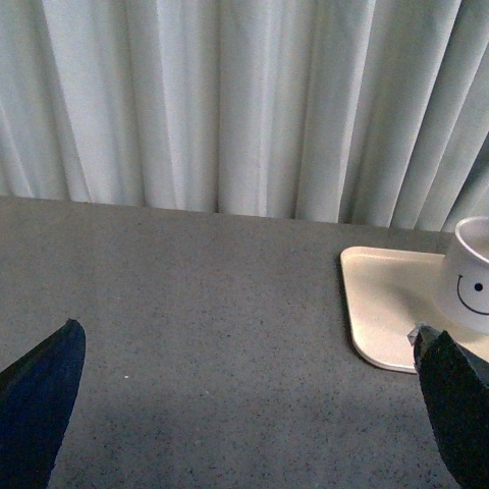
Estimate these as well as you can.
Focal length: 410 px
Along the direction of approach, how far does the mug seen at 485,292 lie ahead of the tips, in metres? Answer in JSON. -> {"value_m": 0.222}
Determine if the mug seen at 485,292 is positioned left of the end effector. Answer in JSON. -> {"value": false}
